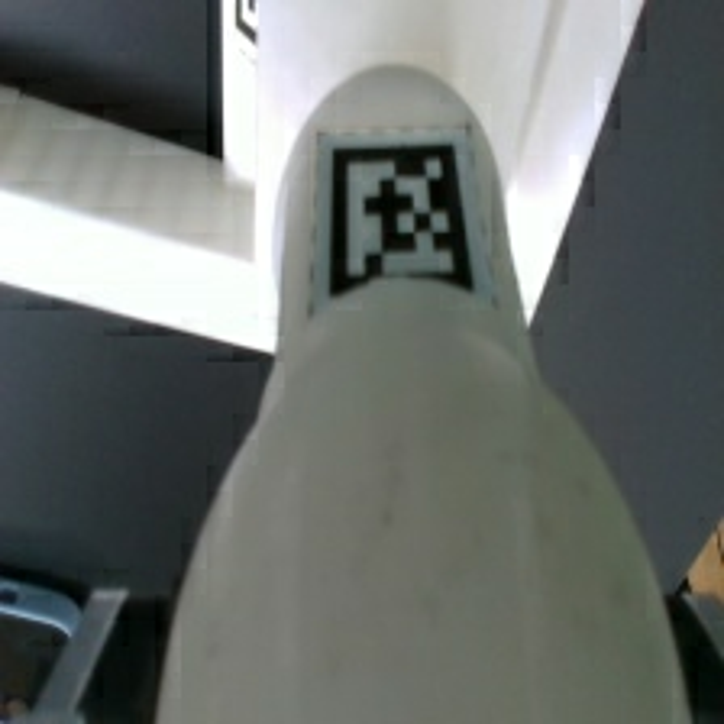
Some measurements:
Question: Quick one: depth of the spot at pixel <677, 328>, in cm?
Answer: It's 22.1 centimeters away.

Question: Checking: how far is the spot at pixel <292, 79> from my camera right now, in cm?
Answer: Somewhere near 10.5 centimeters.

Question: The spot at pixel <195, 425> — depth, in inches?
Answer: About 8.9 inches from the camera.

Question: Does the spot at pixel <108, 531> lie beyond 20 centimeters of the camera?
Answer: yes

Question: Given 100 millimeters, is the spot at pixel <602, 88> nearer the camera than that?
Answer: no

